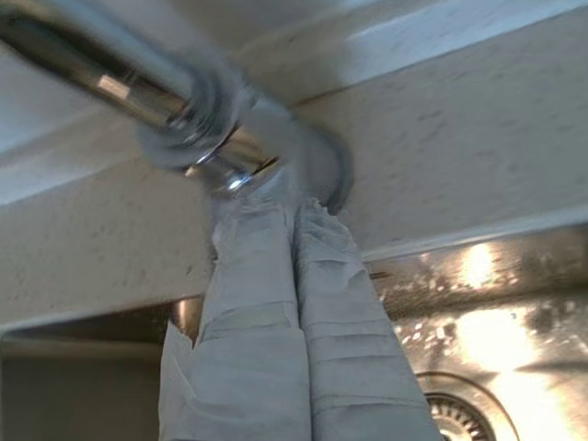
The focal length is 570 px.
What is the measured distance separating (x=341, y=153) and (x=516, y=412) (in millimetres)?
283

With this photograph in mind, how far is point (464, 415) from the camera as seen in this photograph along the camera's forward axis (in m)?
0.47

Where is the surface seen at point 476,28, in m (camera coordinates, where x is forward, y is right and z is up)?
(0.281, 0.084, 0.089)

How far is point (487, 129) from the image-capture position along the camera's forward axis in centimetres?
27.7

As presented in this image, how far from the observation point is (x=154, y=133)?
0.668ft

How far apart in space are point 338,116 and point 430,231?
3.19 inches

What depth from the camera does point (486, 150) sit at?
276 mm

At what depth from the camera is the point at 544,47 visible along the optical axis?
0.28m

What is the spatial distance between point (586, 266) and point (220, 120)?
0.27 metres

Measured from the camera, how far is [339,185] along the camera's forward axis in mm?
291

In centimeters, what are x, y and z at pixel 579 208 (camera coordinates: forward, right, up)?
(25.5, 12.0, 0.5)

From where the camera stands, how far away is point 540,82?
0.893ft

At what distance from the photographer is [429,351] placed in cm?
49.0

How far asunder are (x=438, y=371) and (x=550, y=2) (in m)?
0.31

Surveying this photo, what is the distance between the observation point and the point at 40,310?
361 millimetres

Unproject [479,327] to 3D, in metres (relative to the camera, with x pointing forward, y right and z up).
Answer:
(0.478, 0.149, -0.088)
